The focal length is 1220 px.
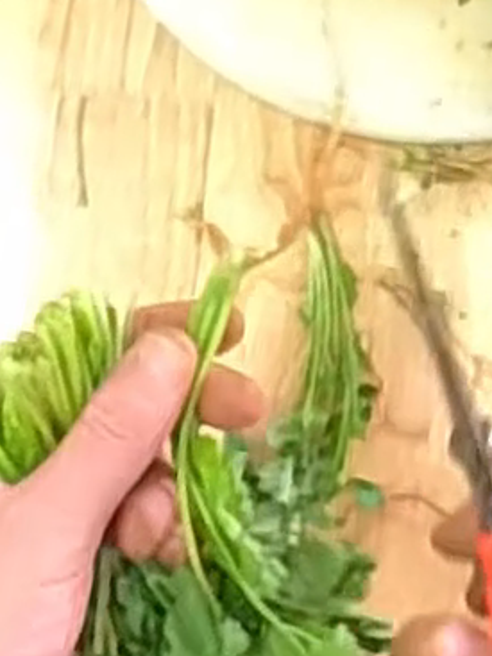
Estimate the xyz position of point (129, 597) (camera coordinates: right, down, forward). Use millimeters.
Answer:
(-32, 73, 350)

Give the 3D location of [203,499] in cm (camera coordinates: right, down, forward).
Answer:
(-1.2, 4.7, 35.2)

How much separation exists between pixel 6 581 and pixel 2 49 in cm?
35.9

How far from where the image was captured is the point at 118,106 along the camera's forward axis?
611mm

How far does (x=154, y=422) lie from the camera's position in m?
0.331

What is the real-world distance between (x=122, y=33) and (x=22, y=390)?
326mm

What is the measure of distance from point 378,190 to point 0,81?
198 millimetres

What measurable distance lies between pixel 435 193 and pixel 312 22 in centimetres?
10.7

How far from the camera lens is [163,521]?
346 millimetres

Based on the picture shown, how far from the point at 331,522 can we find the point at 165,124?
21.3 cm

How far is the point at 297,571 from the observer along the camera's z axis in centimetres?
39.5

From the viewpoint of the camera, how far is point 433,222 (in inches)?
23.99

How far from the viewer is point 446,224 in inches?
23.95

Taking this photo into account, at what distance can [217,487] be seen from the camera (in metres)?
0.356

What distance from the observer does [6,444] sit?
33.4 centimetres

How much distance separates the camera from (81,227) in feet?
2.003

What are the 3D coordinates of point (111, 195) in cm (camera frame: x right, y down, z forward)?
(-6.7, -6.7, 61.1)
